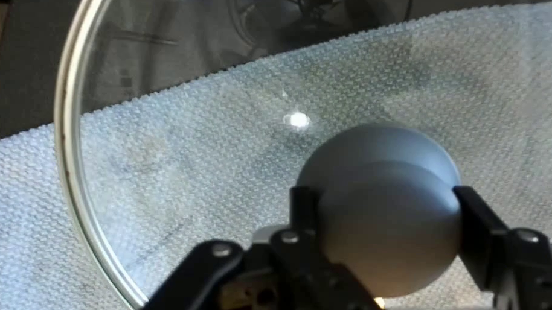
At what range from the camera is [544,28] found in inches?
10.02

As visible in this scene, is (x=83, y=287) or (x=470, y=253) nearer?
(x=470, y=253)

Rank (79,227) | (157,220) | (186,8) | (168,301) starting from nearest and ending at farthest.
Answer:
(168,301)
(79,227)
(186,8)
(157,220)

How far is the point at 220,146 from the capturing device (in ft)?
0.909

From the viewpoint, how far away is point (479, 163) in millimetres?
278

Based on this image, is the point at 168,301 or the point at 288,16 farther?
the point at 288,16

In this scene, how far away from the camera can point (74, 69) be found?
0.624 ft

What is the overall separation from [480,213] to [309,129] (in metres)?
0.147

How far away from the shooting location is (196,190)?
0.284 m

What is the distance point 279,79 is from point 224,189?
78 mm

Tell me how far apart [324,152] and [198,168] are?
0.135 meters

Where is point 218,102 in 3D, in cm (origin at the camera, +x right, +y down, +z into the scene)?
(-3.4, -3.2, 27.0)

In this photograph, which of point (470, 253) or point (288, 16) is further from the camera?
point (288, 16)

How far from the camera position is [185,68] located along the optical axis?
267 millimetres

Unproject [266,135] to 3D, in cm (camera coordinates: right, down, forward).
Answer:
(-0.6, -1.2, 27.5)

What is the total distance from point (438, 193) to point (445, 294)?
193 millimetres

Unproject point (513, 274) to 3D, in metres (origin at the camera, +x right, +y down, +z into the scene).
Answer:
(0.056, 0.028, 0.100)

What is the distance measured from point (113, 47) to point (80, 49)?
0.079m

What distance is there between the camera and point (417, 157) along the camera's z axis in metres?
0.151

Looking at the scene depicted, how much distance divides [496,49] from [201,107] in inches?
7.07

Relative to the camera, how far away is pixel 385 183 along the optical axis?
14.1 cm

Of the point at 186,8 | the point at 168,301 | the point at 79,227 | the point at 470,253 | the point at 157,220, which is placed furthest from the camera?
the point at 157,220

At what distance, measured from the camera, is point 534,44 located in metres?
0.257
